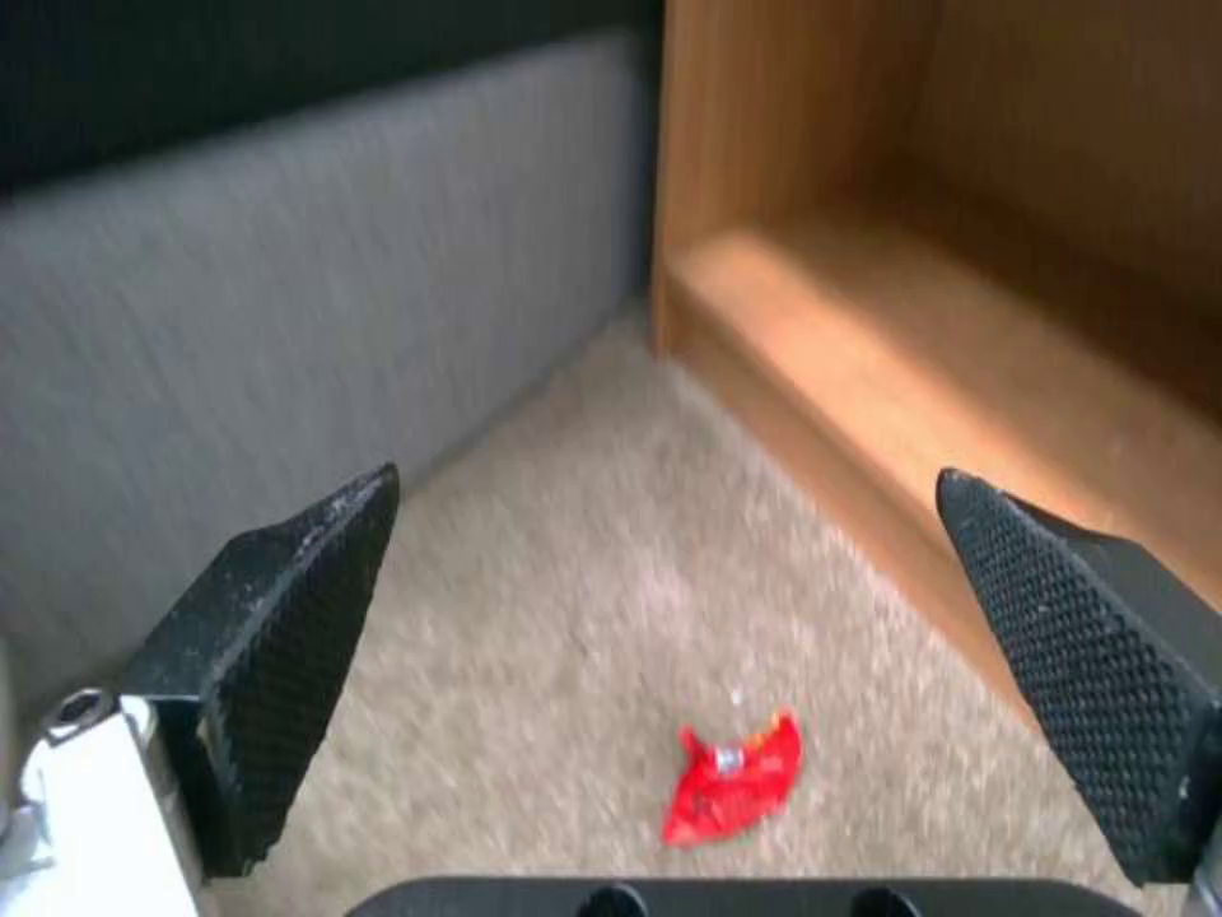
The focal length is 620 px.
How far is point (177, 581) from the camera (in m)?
0.32
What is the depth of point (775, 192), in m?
0.49
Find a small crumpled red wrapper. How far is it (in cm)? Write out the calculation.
Position in the image: (736, 792)
Edges: (674, 791), (803, 764)
Span in the image = sqrt((803 - 674)^2 + (791 - 764)^2) = 132 px
Physical span: about 6.8 cm
Depth = focal length * physical span / span in the image = 620 * 6.8 / 132 = 31.9 cm
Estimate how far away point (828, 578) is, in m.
0.40
